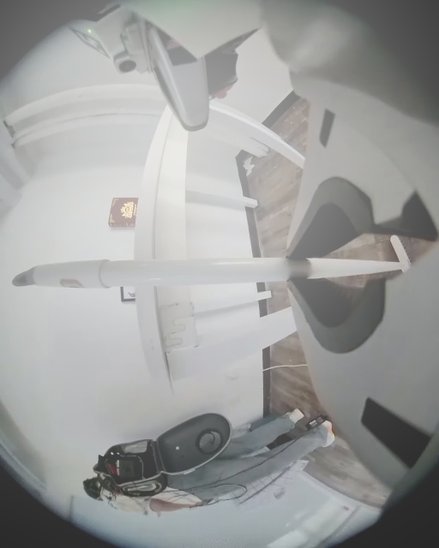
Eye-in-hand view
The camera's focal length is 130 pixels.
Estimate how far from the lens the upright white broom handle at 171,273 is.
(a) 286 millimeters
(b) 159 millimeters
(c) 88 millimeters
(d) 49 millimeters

(c)

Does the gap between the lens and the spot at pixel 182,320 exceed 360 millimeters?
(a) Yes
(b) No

(b)

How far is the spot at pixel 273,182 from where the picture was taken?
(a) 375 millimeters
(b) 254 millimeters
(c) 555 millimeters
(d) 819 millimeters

(d)

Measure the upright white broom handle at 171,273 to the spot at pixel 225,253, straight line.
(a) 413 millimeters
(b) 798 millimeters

(b)

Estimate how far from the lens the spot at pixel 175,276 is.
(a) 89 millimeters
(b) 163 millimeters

(a)

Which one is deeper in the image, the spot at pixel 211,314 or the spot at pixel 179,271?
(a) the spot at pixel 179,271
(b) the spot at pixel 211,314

(b)

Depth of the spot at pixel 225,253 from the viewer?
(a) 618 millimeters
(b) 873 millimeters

(b)

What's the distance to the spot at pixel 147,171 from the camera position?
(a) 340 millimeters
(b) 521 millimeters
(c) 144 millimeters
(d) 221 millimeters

(c)

